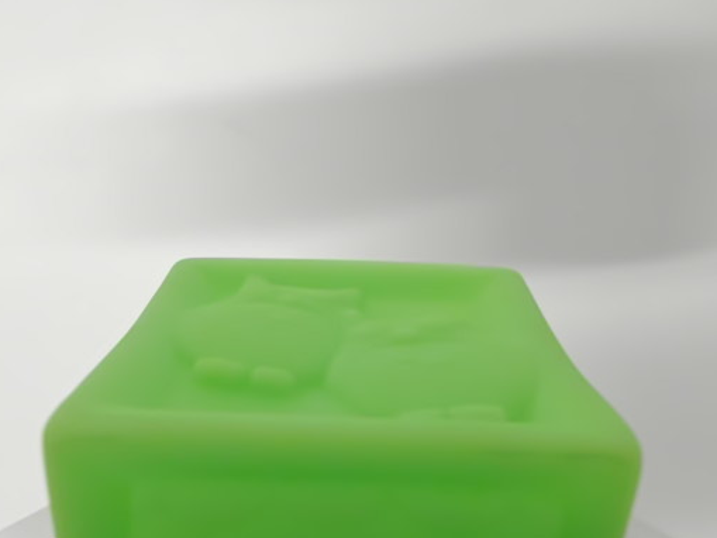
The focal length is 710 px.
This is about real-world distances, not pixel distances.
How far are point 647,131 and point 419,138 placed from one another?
0.072 m

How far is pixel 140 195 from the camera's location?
0.231 metres

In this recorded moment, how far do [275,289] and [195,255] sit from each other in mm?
150

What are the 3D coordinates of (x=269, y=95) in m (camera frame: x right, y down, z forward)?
(-0.028, -0.054, 0.223)

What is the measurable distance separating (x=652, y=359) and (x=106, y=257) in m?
0.190

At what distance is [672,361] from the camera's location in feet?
0.818

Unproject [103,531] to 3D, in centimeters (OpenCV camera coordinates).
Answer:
(-2.6, 2.6, 7.2)

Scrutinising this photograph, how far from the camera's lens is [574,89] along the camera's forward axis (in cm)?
22.3

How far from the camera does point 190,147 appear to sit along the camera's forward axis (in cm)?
22.7

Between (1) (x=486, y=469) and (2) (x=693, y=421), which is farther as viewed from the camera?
(2) (x=693, y=421)

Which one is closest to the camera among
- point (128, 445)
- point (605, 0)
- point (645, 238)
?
point (128, 445)

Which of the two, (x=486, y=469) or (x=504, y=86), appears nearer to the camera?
(x=486, y=469)

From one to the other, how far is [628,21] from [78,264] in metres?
0.190

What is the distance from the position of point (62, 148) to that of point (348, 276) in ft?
0.534

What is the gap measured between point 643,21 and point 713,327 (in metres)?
0.105

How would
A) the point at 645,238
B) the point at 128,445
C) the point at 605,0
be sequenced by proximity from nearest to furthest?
1. the point at 128,445
2. the point at 605,0
3. the point at 645,238

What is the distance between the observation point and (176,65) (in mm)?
220

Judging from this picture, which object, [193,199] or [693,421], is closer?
[193,199]

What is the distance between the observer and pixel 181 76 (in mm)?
221

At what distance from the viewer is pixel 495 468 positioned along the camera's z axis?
0.228ft

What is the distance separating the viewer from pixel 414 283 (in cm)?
10.0

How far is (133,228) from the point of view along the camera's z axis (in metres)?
0.235

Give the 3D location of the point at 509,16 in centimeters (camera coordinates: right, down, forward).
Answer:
(4.5, -7.6, 21.7)
